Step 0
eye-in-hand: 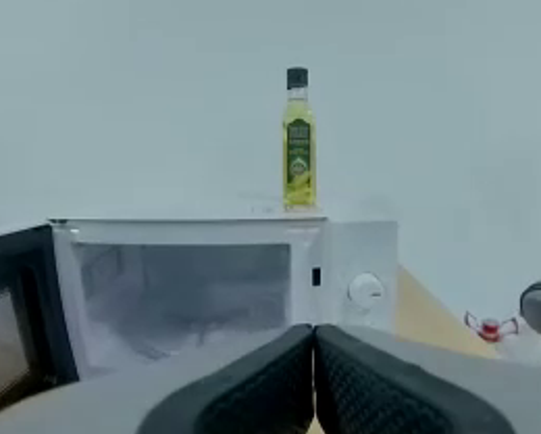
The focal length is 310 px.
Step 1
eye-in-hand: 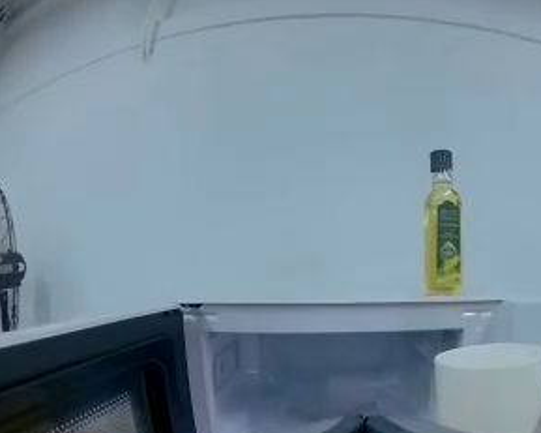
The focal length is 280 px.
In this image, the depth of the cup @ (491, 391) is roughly 0.106m.
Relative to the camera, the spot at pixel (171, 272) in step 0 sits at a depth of 0.642m.
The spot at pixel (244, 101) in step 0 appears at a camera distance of 1.009m.
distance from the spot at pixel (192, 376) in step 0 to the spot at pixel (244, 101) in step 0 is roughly 1.025m
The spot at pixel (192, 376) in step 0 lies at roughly 0.080m from the camera.
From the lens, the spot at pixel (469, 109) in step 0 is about 0.967m away.
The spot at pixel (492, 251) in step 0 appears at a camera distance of 1.044m.
